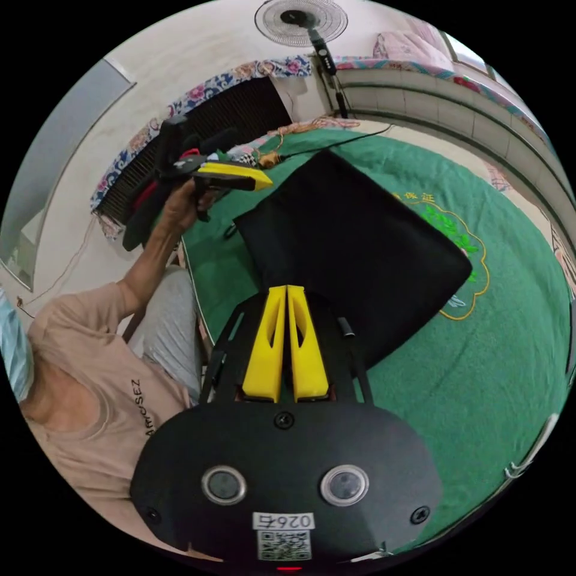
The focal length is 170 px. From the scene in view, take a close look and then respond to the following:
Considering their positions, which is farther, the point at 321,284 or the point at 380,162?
the point at 380,162

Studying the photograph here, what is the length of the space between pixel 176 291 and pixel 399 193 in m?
0.653

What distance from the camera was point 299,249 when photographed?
0.304m

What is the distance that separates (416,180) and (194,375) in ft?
2.754

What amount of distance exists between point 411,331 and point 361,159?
53.6 centimetres

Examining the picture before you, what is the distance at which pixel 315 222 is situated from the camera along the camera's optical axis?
0.990 feet

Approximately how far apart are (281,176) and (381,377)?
67.0 centimetres

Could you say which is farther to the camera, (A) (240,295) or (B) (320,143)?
(B) (320,143)

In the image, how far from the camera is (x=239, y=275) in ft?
1.327

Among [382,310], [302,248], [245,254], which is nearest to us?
[382,310]

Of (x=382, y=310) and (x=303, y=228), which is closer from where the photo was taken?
(x=382, y=310)

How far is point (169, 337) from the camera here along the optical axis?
1.278ft

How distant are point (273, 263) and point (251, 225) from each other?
11.2cm

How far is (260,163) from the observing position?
0.618 m

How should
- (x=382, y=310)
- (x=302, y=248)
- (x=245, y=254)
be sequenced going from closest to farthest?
(x=382, y=310) < (x=302, y=248) < (x=245, y=254)

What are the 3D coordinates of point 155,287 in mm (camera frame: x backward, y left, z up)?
(-385, 372, 19)

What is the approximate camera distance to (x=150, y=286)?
36.2cm

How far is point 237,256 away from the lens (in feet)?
1.426

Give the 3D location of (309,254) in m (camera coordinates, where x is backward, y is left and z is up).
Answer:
(-0.293, -0.037, 0.071)

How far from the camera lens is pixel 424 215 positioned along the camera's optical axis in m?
0.277

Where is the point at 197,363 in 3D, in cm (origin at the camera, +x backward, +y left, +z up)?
(-43.4, 27.3, -20.6)

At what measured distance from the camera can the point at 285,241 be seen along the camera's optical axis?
1.049 ft

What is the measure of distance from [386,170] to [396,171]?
0.101 ft
